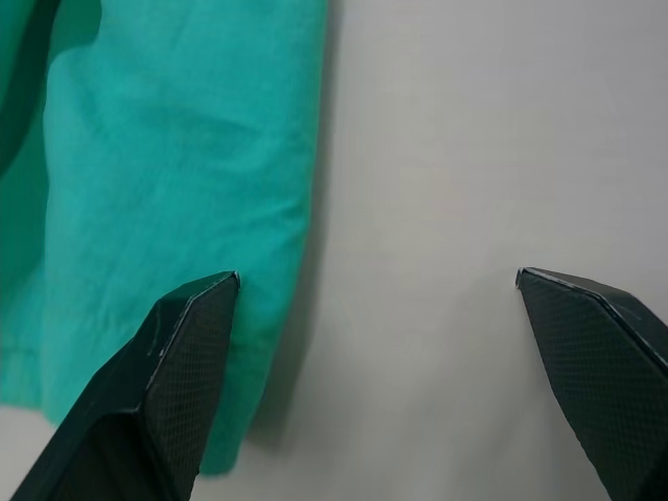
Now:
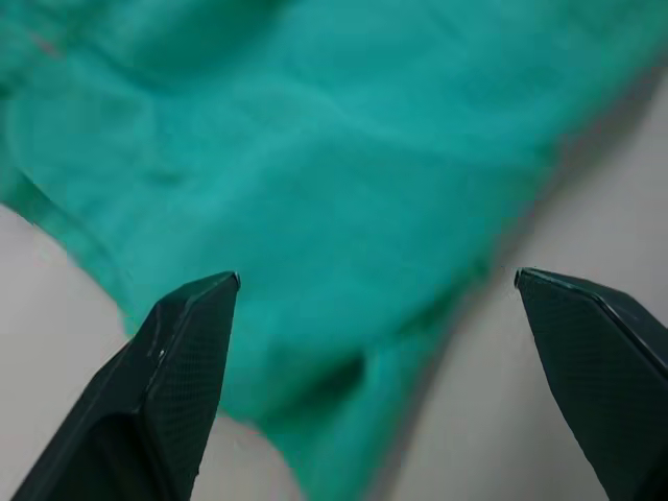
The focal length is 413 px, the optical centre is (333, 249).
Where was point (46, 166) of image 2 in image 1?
out of view
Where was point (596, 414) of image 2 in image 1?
on the gripper
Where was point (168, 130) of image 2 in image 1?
out of view
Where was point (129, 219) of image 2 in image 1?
out of view
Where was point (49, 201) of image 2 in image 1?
out of view
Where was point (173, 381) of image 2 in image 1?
on the gripper
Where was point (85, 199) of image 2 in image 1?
out of view
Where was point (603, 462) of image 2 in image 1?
on the gripper
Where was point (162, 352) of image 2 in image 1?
on the gripper
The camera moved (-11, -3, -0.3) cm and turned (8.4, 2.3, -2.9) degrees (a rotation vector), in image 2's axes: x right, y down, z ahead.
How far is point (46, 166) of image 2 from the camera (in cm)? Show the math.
In image 1: out of view, so can't triangulate
Estimated depth ≈ 18.6 cm
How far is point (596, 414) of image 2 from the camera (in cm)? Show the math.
In image 1: it moves with the camera, so can't triangulate
Estimated depth ≈ 7.3 cm
